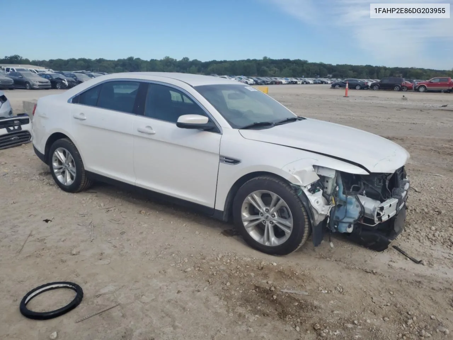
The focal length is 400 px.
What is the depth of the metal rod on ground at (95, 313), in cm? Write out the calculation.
Edges: (76, 322), (119, 303)
Physical size ≈ 35.9 cm
Size in pixels = √((119 − 76)² + (322 − 303)²) = 47 px
Depth = focal length × physical size ÷ size in pixels = 400 × 35.9 ÷ 47 = 305.5 cm
